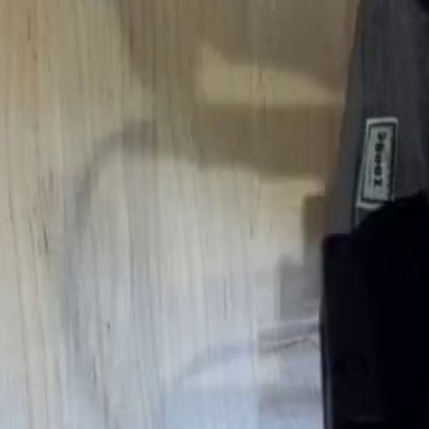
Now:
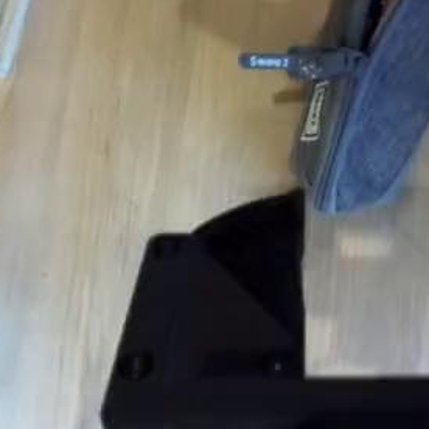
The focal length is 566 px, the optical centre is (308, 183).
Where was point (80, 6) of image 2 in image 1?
out of view
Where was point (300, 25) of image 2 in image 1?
[309, 21]
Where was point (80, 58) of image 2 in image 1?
out of view
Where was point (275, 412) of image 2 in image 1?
on the gripper
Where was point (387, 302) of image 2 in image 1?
out of view
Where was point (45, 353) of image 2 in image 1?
out of view
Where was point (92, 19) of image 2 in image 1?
out of view
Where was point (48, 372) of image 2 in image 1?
out of view
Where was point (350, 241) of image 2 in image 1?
out of view
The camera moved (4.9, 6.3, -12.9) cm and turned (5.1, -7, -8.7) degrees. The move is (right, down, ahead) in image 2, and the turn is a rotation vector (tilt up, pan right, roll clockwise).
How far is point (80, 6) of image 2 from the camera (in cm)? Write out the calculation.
Match in image 1: out of view, so can't triangulate
Depth by eye ≈ 42.7 cm
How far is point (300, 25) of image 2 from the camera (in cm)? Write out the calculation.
Match in image 1: (309, 21)
Lens distortion: small
With the camera's turn undone = (309, 21) rotated by (-5.1, 7, 8.7) degrees = (398, 80)
Shift in x = 398 − 300 = 98 px
Pixels from centre = 398 − 308 = 90 px
Depth = (focal length × move right − pixels from centre × move ahead) / shift = (566 × 4.9 − 90 × (-12.9)) / 98 = (2773.4 − (-1161)) / 98 = 3934.4 / 98 = 40.1 cm
